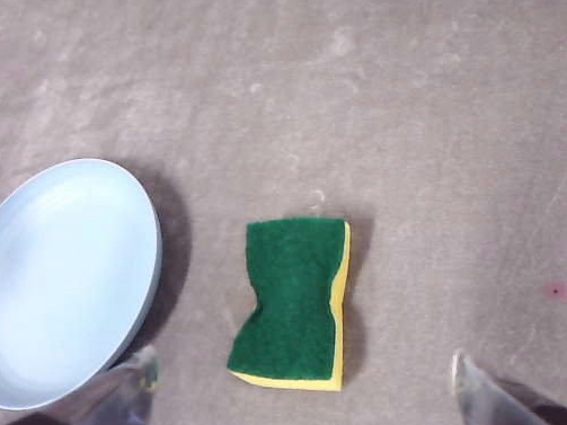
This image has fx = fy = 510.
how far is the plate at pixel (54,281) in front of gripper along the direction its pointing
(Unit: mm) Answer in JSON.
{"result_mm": 267}
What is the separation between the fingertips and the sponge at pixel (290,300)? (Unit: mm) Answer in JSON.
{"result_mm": 169}
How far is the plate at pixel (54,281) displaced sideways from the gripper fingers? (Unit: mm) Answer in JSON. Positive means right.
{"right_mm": -204}
